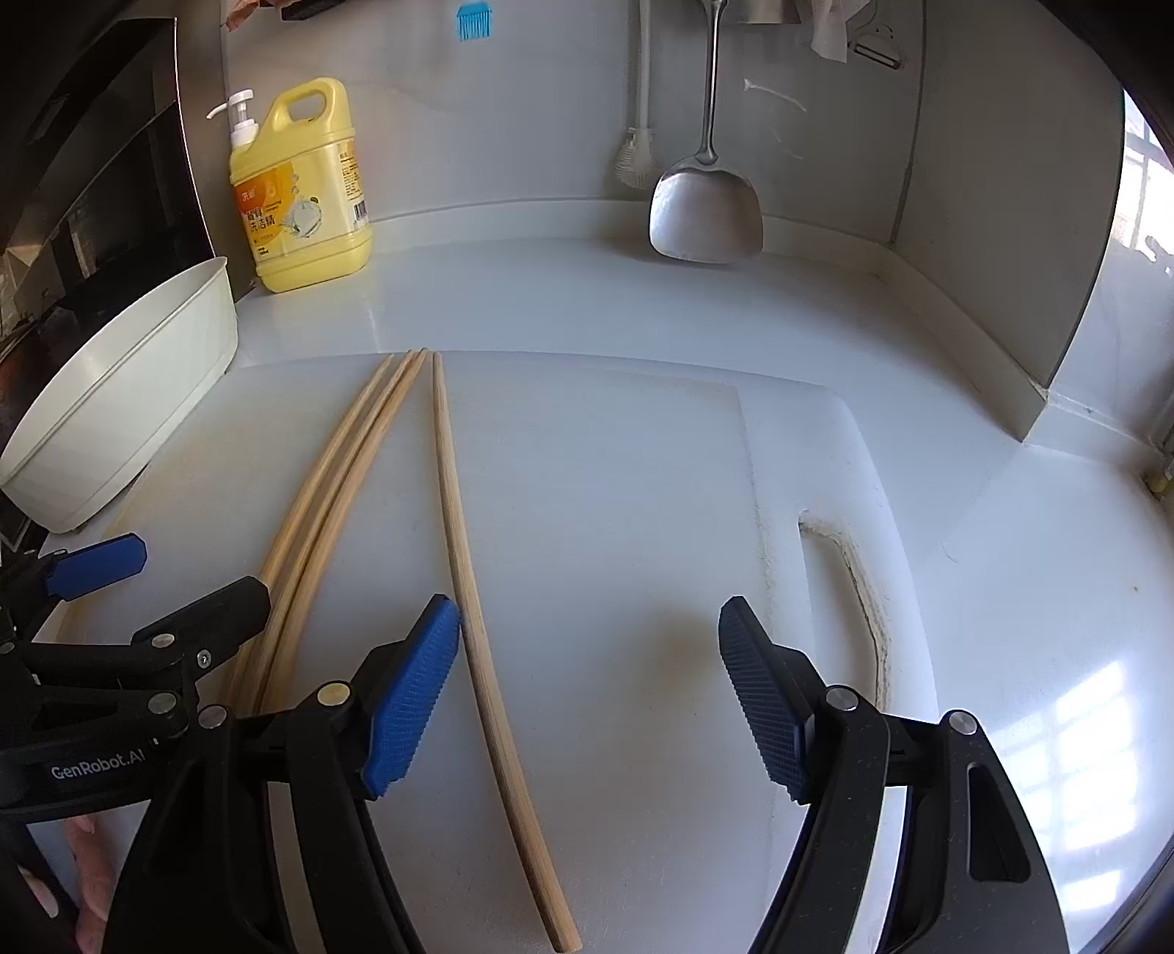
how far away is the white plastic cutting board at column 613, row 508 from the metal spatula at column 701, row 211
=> Just about 0.286 m.
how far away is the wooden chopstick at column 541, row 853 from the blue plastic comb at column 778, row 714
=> About 0.065 m.
